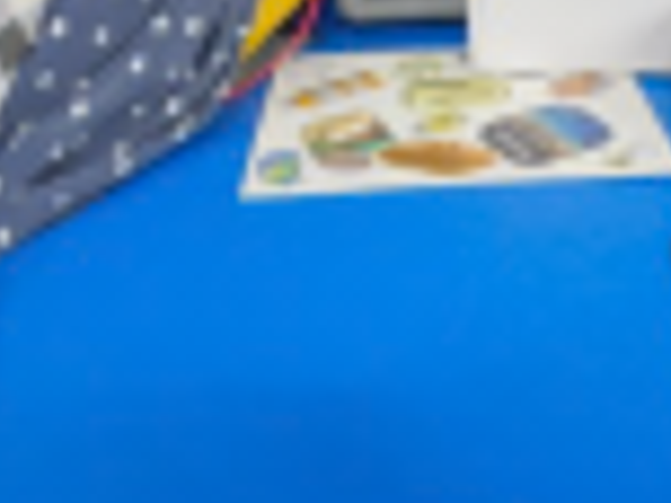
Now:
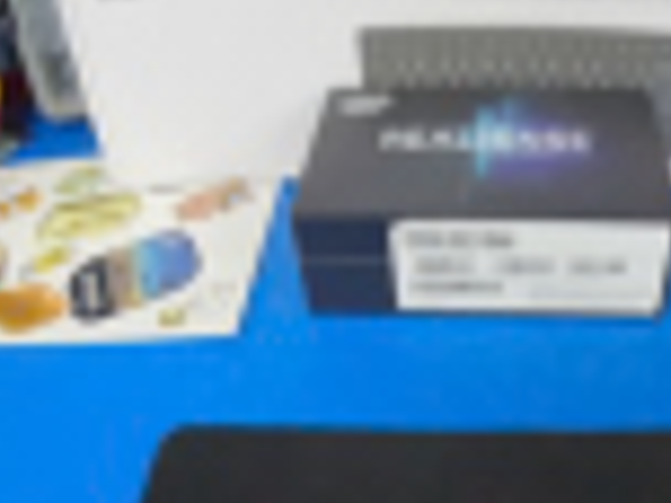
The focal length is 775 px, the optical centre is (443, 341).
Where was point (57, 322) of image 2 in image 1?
[491, 166]
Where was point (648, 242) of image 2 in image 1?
out of view
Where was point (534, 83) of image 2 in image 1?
out of view
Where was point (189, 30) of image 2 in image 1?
out of view
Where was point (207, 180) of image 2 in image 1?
[566, 69]
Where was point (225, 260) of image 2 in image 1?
[630, 124]
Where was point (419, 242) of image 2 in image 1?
out of view
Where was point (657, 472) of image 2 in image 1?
out of view
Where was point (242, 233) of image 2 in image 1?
[628, 107]
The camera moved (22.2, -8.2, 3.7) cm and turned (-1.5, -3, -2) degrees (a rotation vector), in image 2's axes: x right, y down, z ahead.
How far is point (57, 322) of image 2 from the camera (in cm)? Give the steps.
Match in image 1: (491, 166)
Lens distortion: too large to triangulate
Depth by eye ≈ 32.3 cm
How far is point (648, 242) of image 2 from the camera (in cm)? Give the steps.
Match in image 1: out of view, so can't triangulate
Depth by eye ≈ 28.0 cm
